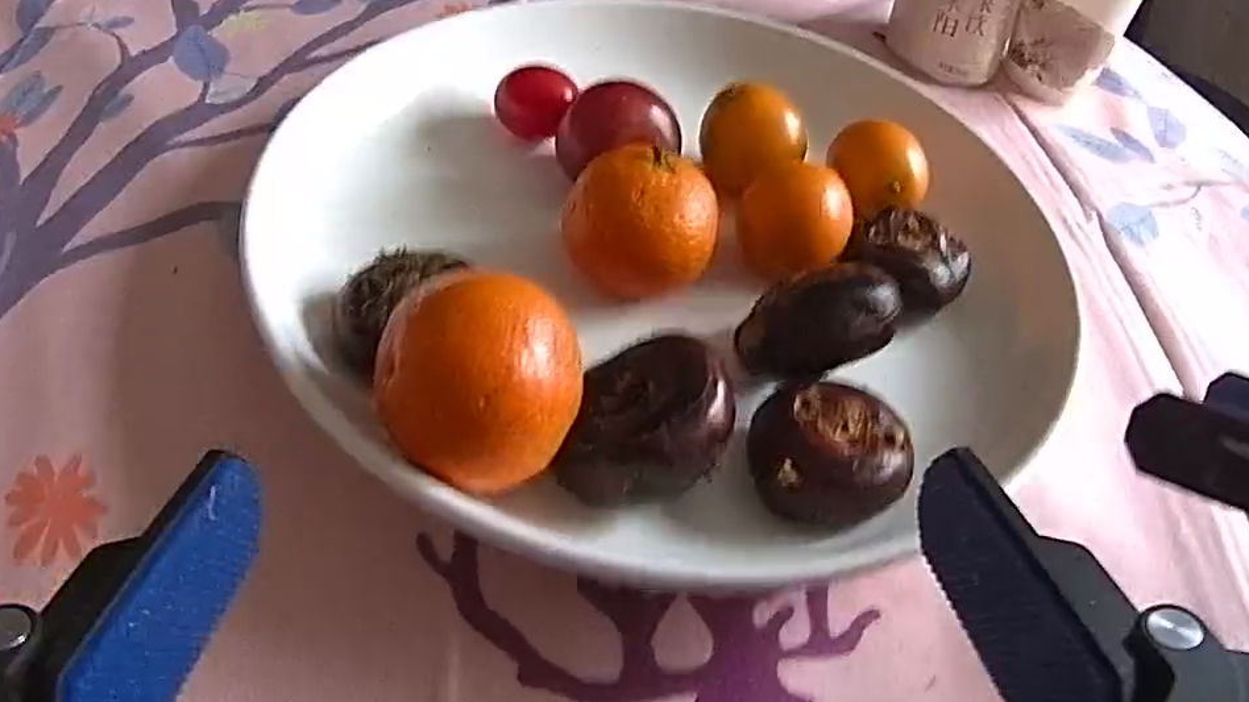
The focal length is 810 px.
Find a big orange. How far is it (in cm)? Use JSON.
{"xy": [476, 378], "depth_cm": 15.1}
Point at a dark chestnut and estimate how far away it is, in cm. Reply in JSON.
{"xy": [650, 419], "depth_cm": 16.9}
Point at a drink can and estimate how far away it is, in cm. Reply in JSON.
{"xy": [962, 5], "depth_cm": 35.7}
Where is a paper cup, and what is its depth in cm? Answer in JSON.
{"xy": [1071, 13], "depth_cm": 34.6}
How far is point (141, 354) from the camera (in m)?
0.207
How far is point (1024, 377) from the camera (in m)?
0.208
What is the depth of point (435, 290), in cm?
16.2
